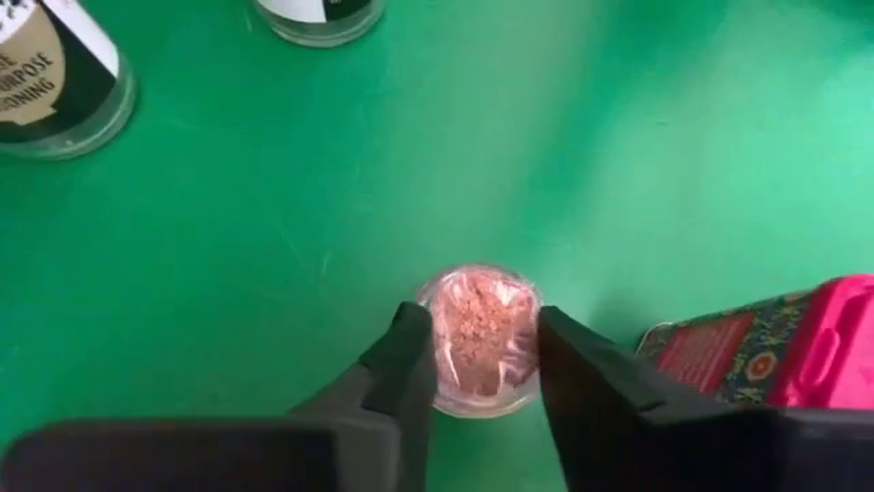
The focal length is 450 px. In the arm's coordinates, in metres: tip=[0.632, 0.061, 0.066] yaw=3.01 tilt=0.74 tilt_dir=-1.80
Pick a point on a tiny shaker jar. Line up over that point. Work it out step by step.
Tiny shaker jar: at (478, 339)
Where the gripper would land: (487, 324)
Offset right in the picture ≈ -0.002 m
Offset up in the picture ≈ -0.004 m
Picture right, in the arm's axes = (cos(yaw), sin(yaw)) = (cos(3.01), sin(3.01)) = (-0.991, 0.131)
Picture up, in the arm's axes = (-sin(yaw), cos(yaw)) = (-0.131, -0.991)
Move = offset right · picture right + offset up · picture up = -0.002 · (-0.991, 0.131) + (-0.004) · (-0.131, -0.991) = (0.003, 0.004) m
New position = tip + move = (0.632, 0.061) + (0.003, 0.004) = (0.635, 0.065) m
Length of the move = √(0.003² + 0.004²) = 0.005 m
Already lined up (within 0.02 m)? 0.005 < 0.02, so yes
